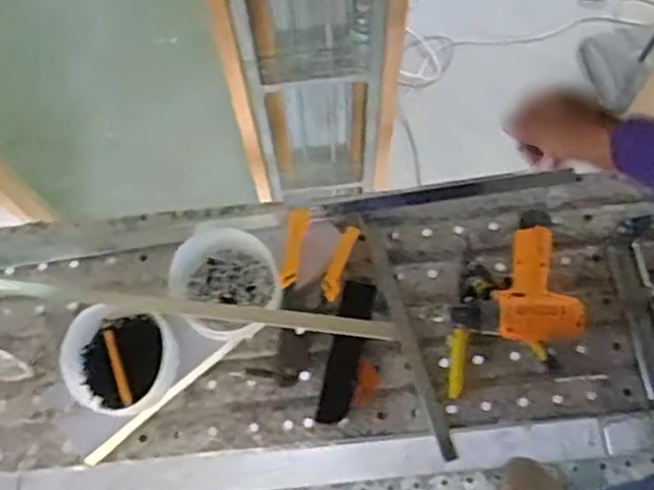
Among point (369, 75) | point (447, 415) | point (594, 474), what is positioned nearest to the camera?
point (447, 415)

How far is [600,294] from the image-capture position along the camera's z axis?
1.076m

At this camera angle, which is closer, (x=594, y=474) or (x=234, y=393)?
(x=234, y=393)

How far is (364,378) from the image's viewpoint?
1.054 meters

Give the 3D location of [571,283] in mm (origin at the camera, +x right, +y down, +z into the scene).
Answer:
(370, 58, 1081)

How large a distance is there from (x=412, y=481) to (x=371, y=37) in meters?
0.961

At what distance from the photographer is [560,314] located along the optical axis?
3.222ft

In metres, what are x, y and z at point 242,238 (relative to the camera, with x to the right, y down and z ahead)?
(-0.123, -0.010, 1.047)

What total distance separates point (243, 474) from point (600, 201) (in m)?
0.847

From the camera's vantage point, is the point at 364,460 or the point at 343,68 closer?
the point at 364,460

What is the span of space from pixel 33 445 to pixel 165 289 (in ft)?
0.939

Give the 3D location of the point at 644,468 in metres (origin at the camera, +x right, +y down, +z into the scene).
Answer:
(0.624, 0.439, 1.407)

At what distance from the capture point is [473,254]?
1096 millimetres

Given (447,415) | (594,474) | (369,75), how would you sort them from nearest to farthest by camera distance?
(447,415), (594,474), (369,75)

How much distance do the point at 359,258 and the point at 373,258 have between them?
0.074ft

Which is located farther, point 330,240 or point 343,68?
point 343,68

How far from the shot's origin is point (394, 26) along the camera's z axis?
1.680 m

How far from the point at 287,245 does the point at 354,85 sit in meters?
0.807

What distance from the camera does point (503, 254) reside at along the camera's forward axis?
109.0cm

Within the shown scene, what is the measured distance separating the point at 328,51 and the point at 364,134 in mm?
342

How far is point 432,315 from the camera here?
1.073 meters

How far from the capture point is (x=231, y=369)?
1057mm

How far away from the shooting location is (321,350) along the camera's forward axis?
1060 millimetres
